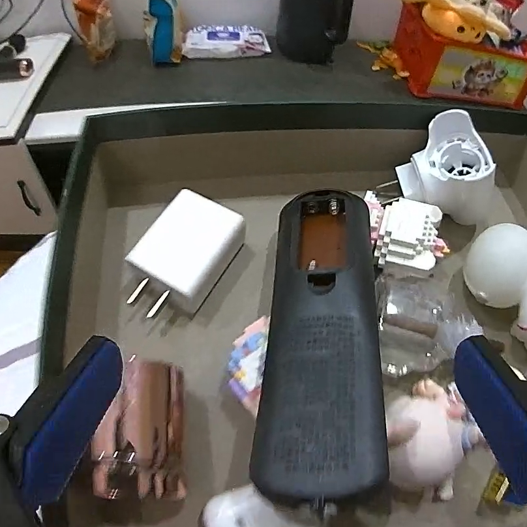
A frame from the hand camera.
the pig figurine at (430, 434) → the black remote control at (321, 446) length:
0.041 meters
